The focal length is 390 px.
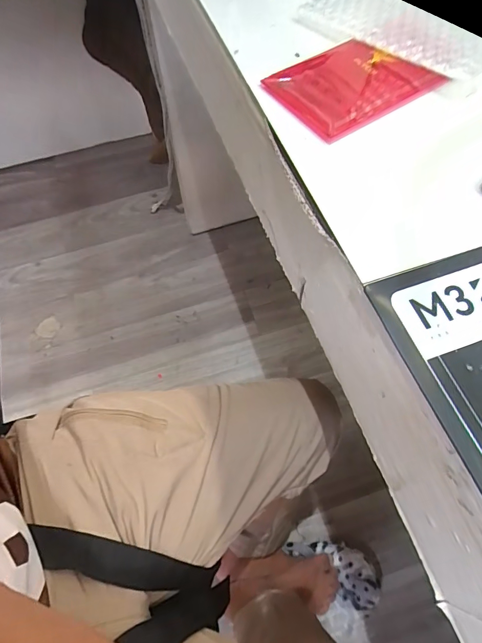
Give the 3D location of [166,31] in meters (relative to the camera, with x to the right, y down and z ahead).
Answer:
(-0.112, -0.437, 0.584)

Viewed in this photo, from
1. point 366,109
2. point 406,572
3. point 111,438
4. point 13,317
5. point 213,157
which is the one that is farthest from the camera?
point 13,317

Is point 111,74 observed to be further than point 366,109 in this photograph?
Yes

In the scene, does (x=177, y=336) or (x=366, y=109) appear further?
(x=177, y=336)

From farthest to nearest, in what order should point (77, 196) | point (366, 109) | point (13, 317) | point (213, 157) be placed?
point (77, 196)
point (13, 317)
point (213, 157)
point (366, 109)

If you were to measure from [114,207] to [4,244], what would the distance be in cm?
36.2

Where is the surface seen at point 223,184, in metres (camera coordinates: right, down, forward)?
(-0.051, -0.393, 1.111)

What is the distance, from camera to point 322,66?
313mm

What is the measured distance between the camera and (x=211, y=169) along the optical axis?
3.477 feet

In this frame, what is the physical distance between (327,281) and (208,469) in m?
0.23

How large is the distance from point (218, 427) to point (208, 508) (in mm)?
79

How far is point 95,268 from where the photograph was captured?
45.72 inches

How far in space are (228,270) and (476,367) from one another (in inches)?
39.24

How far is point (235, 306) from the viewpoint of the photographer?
111.8 cm

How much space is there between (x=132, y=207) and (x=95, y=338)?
45.6 centimetres

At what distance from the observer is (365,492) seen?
0.91 meters

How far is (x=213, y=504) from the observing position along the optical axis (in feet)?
1.29

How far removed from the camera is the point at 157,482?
0.37m

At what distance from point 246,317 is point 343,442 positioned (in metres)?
0.42

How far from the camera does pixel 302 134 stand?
0.28 metres

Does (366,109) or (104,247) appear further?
(104,247)

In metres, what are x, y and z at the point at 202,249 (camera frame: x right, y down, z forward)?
(-0.118, -0.222, 1.194)

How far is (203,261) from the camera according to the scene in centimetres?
117.8
